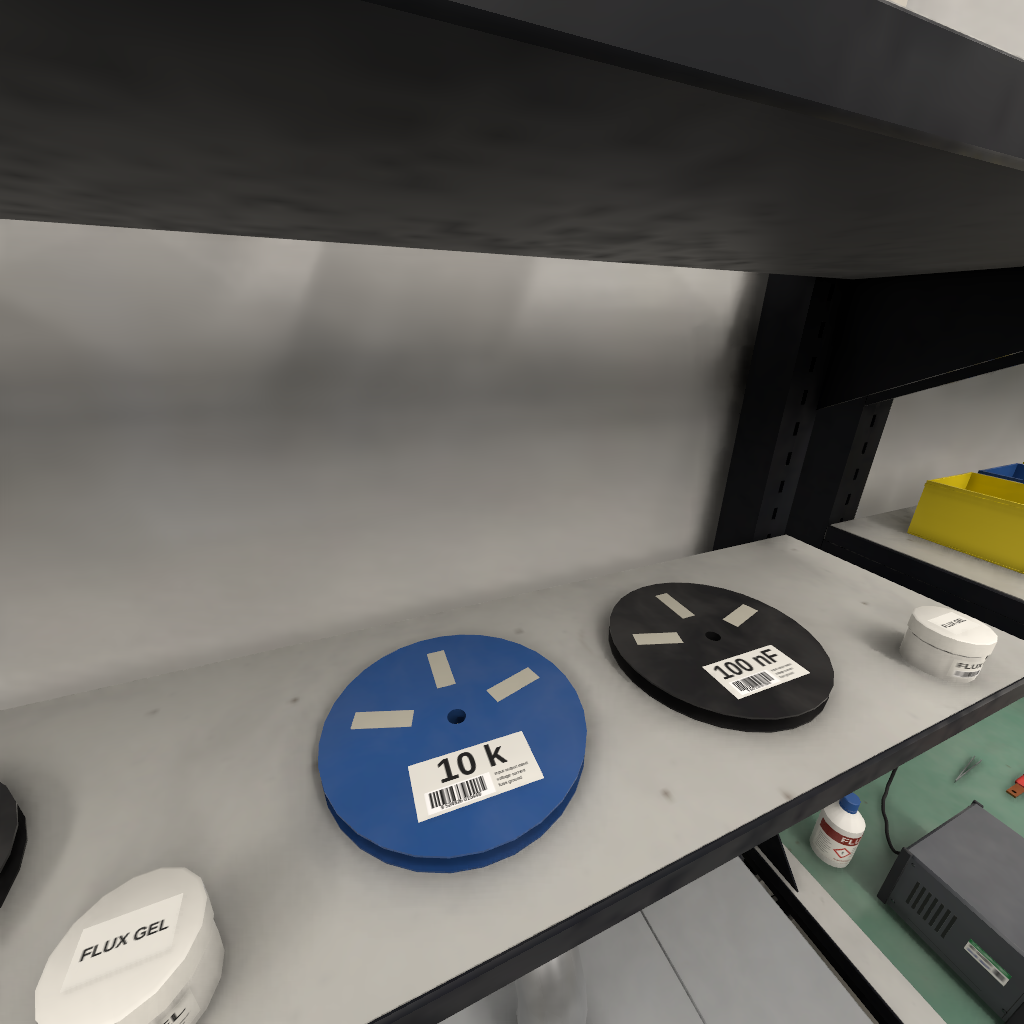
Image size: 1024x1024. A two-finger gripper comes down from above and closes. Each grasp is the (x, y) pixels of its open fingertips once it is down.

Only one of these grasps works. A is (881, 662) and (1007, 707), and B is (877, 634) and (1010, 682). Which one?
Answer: B

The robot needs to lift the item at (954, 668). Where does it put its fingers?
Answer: [[886, 632], [1001, 677]]

